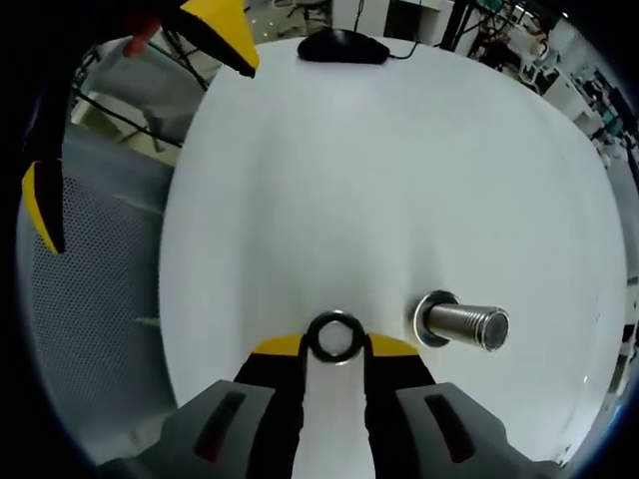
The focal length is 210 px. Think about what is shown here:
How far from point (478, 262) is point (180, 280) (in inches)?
9.04

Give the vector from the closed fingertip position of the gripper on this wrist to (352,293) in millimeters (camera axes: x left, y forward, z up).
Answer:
(-12, 4, 31)

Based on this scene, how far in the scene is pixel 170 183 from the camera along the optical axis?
0.548 feet

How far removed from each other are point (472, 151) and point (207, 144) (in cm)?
25.2

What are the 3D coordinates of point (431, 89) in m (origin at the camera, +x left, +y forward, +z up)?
(-0.119, 0.171, 0.176)

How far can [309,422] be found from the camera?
110mm

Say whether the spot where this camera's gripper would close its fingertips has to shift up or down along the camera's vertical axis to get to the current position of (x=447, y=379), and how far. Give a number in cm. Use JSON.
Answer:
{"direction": "down", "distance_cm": 3.7}

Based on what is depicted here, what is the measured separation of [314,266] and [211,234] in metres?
0.082

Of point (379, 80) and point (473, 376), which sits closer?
point (473, 376)

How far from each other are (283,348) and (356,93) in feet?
0.712

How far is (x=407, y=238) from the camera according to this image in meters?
0.136

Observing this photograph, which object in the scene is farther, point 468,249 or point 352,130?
point 352,130

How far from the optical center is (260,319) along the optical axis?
0.128 meters

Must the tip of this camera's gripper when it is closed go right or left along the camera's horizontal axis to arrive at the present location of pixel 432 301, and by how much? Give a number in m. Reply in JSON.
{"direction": "right", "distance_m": 0.060}

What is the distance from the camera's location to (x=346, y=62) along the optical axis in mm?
182

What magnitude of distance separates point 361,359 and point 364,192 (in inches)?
4.44

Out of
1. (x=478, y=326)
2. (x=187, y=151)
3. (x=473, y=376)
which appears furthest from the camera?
(x=187, y=151)

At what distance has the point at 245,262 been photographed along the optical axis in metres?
0.136

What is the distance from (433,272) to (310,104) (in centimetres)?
17.7

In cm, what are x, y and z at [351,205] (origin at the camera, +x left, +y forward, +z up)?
(-1.7, 14.2, 2.7)

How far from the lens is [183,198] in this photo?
150mm

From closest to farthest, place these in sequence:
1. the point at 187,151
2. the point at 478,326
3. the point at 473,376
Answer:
1. the point at 478,326
2. the point at 473,376
3. the point at 187,151

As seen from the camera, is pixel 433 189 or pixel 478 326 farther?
pixel 433 189

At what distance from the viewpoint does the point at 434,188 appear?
0.470 ft

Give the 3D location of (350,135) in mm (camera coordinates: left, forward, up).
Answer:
(-19, 155, 88)

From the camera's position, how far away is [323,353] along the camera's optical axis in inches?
4.70

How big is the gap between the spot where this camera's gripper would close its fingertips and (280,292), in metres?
0.046
